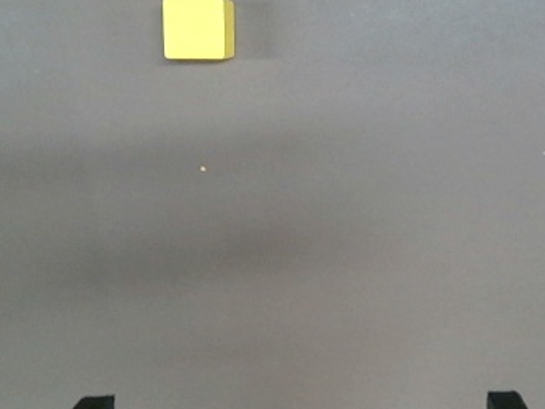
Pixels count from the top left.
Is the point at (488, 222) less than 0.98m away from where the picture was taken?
yes
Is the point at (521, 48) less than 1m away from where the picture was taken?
yes
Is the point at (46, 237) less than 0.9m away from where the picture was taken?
yes
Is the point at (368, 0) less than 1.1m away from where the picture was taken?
yes
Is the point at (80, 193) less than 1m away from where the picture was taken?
yes
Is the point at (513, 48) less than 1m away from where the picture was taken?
yes
